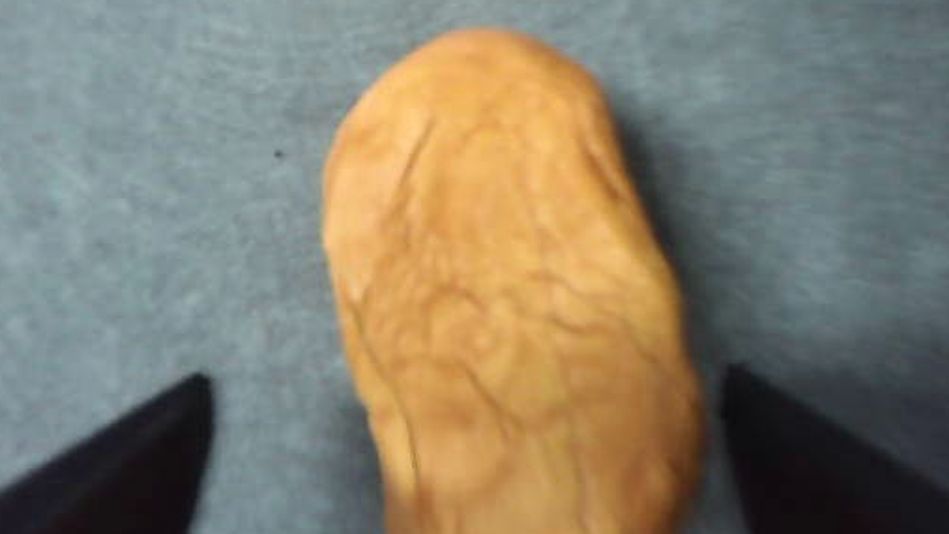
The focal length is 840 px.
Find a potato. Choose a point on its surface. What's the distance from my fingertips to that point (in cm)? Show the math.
Where the fingertips would meet: at (472, 398), depth ≈ 12.3 cm
Potato: at (508, 296), depth ≈ 11.5 cm
Forward = object depth - fingertip depth = 11.5 - 12.3 = -0.8 cm
Right of the fingertips ≈ 0.5 cm
Down from the fingertips ≈ -1.6 cm
Total distance = √(forward² + right² + down²) = √((-0.8)² + 0.5² + (-1.6)²) = 1.9 cm
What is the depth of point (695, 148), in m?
0.161
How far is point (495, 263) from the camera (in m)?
0.116
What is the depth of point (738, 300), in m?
0.157
